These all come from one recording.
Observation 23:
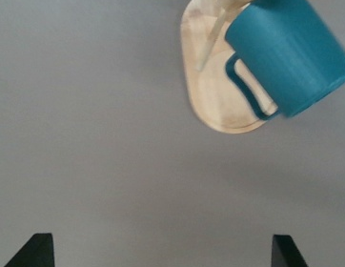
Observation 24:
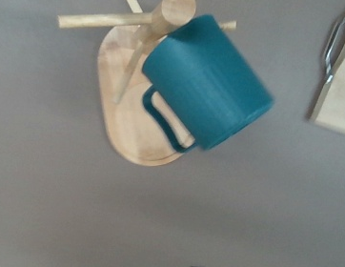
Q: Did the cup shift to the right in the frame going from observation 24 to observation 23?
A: yes
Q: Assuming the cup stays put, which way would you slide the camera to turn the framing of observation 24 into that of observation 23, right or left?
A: left
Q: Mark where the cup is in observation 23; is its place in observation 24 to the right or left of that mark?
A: left
